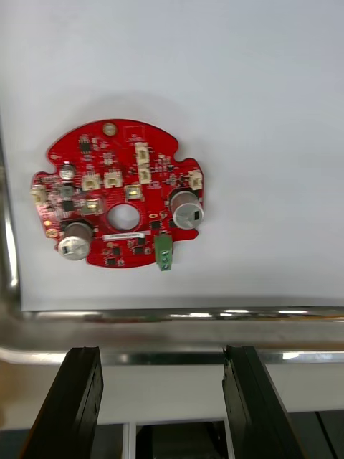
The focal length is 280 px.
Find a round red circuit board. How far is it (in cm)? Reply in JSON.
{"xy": [119, 193], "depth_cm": 15.1}
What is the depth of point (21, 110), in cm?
14.0
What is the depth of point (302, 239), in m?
0.19
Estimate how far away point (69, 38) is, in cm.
13.1
